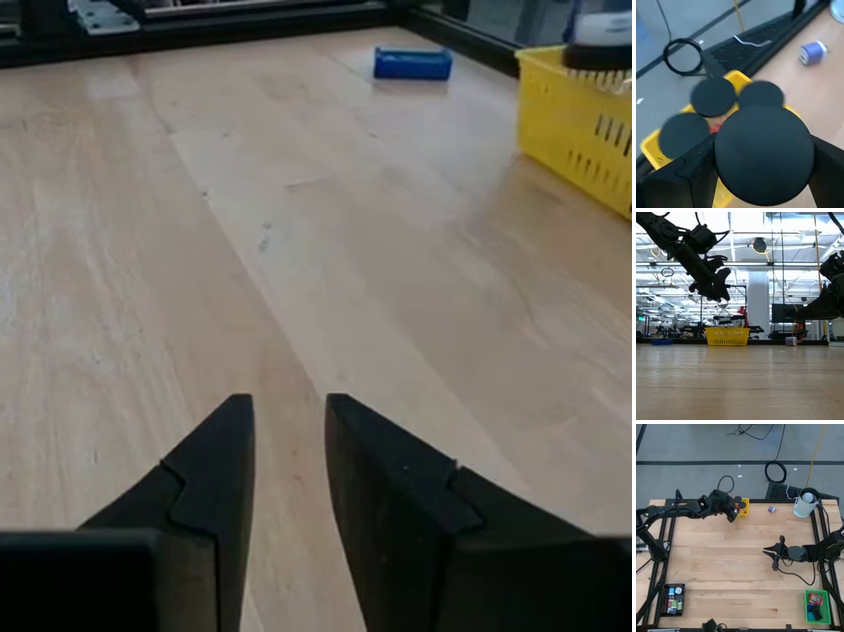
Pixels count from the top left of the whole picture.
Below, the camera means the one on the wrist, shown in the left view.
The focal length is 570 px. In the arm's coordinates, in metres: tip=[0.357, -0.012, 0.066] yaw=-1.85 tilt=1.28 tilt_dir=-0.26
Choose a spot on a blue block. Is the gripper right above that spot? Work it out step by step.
Blue block: pixel (414, 64)
Where the gripper would land: (290, 601)
Gap right in the image ~ 0.135 m
Gap up in the image ~ 0.421 m
Image right, in the arm's axes = (cos(yaw), sin(yaw)) = (cos(-1.85), sin(-1.85)) = (-0.276, -0.961)
Image up, in the arm's axes = (-sin(yaw), cos(yaw)) = (0.961, -0.276)
Move = gap right * image right + gap up * image up = 0.135 * (-0.276, -0.961) + 0.421 * (0.961, -0.276) = (0.367, -0.246) m
Target = tip + move = (0.357, -0.012) + (0.367, -0.246) = (0.724, -0.258) m
Distance to move = sqrt(0.367**2 + (-0.246)**2) = 0.442 m
Lined up (within 0.02 m)? 0.442 >= 0.02, so no
